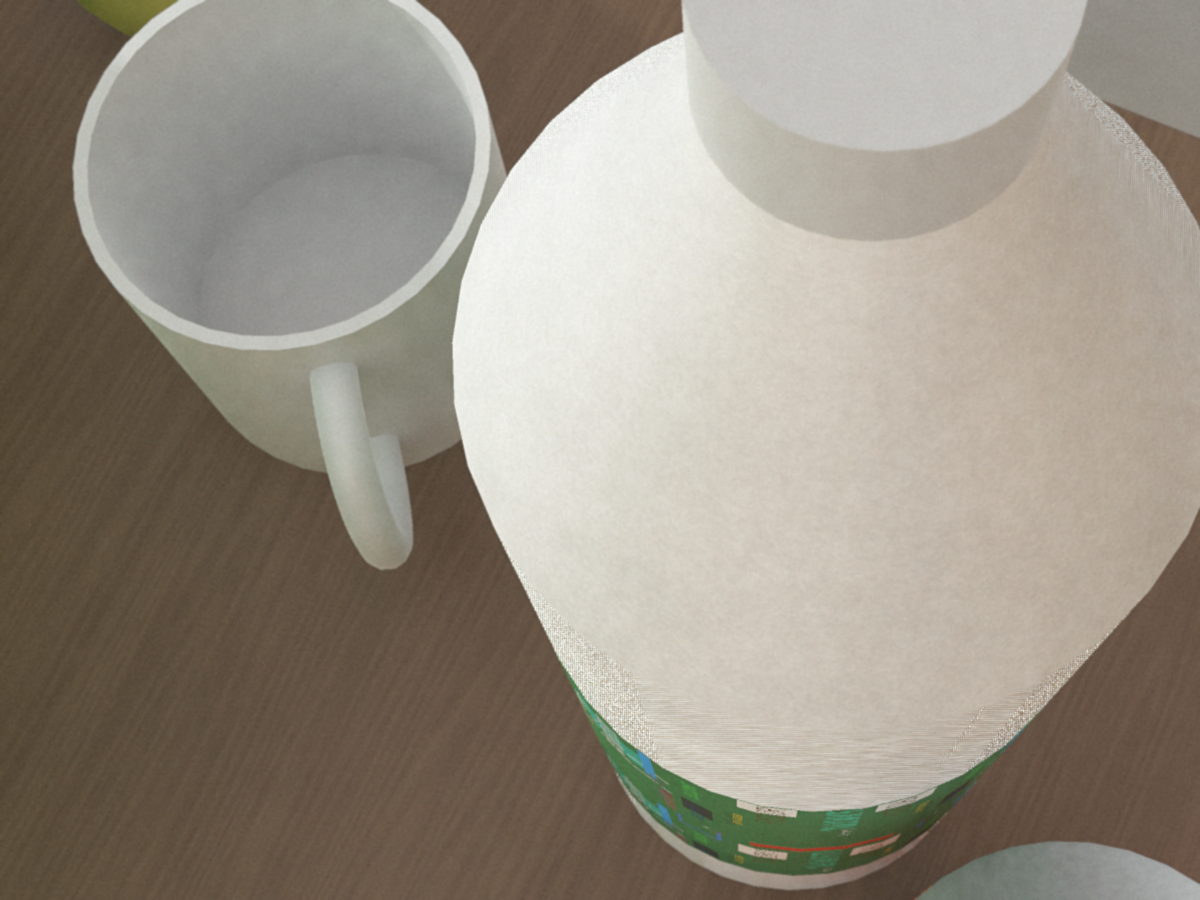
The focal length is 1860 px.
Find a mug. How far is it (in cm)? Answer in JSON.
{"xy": [300, 226], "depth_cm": 47.4}
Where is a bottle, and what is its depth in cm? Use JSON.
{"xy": [831, 409], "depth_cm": 16.6}
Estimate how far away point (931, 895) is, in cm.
28.7
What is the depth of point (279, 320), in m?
0.47
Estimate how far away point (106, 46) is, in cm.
49.9
